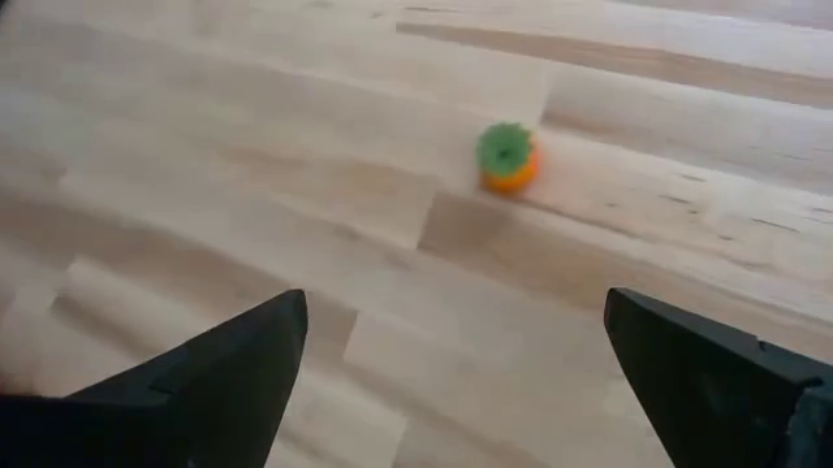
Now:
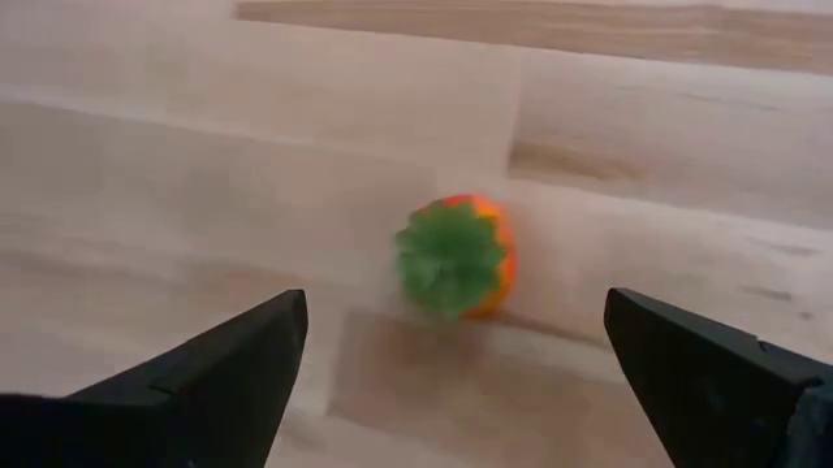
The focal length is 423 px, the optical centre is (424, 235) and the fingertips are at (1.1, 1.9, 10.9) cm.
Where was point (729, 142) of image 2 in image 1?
[668, 120]
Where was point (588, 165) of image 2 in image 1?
[588, 126]
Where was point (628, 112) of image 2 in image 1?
[613, 100]
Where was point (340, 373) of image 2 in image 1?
[428, 227]
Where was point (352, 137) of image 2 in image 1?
[449, 97]
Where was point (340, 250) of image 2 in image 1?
[434, 157]
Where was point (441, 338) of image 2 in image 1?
[491, 210]
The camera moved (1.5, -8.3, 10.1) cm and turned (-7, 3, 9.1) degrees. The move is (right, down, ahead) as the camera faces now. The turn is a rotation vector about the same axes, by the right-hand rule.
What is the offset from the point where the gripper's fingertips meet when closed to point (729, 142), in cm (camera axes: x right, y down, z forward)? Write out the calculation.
Match in image 1: (668, 120)
Lens distortion: small
Without the rotation = (668, 120) rotated by (7, -3, -9.1) degrees = (624, 30)
Disparity in y = 30 - 142 = -112 px
Pixels from centre = 30 - 235 = -205 px
Depth = (focal length × move down - pixels from centre × move ahead) / disparity = (423 × (-8.3) - (-205) × 10.1) / (-112) = (-3510.9 - (-2070.5)) / (-112) = -1440.4 / (-112) = 12.9 cm
Right of the camera = (x - centre x) × depth / focal length = (729 - 424) × 12.9 / 423 = 9.3 cm
Down from the camera = (y - centre y) × depth / focal length = (142 - 235) × 12.9 / 423 = -2.8 cm
From the fingertips = (right, down, depth) - fingertips = (9.3, -2.8, 12.9) - (1.1, 1.9, 10.9) = (8.2, -4.7, 2.0) cm
Is that point where the fingertips would close? no
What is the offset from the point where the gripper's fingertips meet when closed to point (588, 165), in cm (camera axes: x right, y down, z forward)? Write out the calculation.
Match in image 1: (588, 126)
Lens distortion: small
Without the rotation = (588, 126) rotated by (7, -3, -9.1) degrees = (546, 48)
Disparity in y = 48 - 165 = -117 px
Pixels from centre = 48 - 235 = -187 px
Depth = (focal length × move down - pixels from centre × move ahead) / disparity = (423 × (-8.3) - (-187) × 10.1) / (-117) = (-3510.9 - (-1888.7)) / (-117) = -1622.2 / (-117) = 13.9 cm
Right of the camera = (x - centre x) × depth / focal length = (588 - 424) × 13.9 / 423 = 5.4 cm
Down from the camera = (y - centre y) × depth / focal length = (165 - 235) × 13.9 / 423 = -2.3 cm
From the fingertips = (right, down, depth) - fingertips = (5.4, -2.3, 13.9) - (1.1, 1.9, 10.9) = (4.3, -4.2, 3.0) cm
Is that point where the fingertips would close? no
